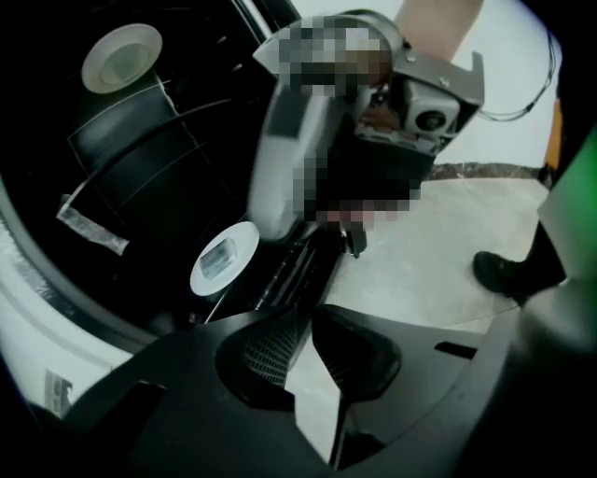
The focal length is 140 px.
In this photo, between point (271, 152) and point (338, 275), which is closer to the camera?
point (271, 152)

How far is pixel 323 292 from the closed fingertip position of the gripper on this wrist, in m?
0.259

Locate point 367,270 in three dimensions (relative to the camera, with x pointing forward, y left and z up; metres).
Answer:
(0.392, -0.201, -0.097)

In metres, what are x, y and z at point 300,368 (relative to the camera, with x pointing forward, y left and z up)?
(0.279, 0.000, -0.329)

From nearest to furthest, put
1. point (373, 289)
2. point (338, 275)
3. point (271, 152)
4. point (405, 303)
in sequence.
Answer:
point (271, 152) → point (405, 303) → point (373, 289) → point (338, 275)

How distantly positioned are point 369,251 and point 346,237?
117mm

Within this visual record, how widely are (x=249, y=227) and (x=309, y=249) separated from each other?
6.01 inches

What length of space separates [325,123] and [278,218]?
0.184 ft

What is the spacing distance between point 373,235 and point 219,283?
474 millimetres

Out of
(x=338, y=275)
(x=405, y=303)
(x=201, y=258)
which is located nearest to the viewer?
(x=201, y=258)

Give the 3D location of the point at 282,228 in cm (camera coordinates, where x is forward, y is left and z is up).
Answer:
(8.2, 1.1, 0.6)

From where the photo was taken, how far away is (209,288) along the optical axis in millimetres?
172

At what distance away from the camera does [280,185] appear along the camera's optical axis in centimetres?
7.0

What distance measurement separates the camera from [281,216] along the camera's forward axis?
0.078 metres

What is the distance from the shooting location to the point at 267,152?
66mm

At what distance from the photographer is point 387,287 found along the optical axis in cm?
33.6

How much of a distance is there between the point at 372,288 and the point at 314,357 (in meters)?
0.237

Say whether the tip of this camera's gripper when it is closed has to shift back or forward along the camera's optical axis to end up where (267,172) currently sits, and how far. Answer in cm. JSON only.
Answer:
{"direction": "back", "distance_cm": 4.1}

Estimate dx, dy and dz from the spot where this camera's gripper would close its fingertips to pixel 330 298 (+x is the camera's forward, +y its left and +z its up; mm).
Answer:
(271, -78, -120)

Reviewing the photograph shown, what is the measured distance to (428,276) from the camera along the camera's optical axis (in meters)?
0.297

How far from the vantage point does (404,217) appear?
0.452 meters

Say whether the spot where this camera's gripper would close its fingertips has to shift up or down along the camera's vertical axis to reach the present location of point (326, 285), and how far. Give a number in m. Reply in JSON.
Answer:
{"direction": "down", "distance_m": 0.073}

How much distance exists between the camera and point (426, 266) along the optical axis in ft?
1.035

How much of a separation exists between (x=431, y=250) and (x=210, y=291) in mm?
545

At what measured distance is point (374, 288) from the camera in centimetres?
35.0

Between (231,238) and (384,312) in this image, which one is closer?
(231,238)

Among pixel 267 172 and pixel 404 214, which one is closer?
pixel 267 172
